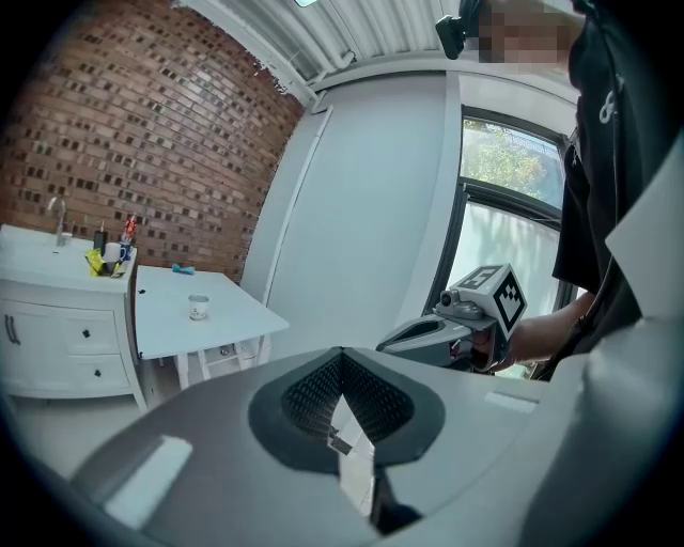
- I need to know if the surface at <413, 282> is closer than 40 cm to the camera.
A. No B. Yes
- A.
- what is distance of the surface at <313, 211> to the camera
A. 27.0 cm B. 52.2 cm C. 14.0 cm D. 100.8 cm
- D.
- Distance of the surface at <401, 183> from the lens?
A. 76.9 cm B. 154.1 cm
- A.
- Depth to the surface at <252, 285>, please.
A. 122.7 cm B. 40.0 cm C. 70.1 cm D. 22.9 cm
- A.
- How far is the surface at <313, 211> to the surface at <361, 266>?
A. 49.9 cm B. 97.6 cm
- A.
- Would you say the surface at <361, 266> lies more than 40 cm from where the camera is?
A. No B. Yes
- B.
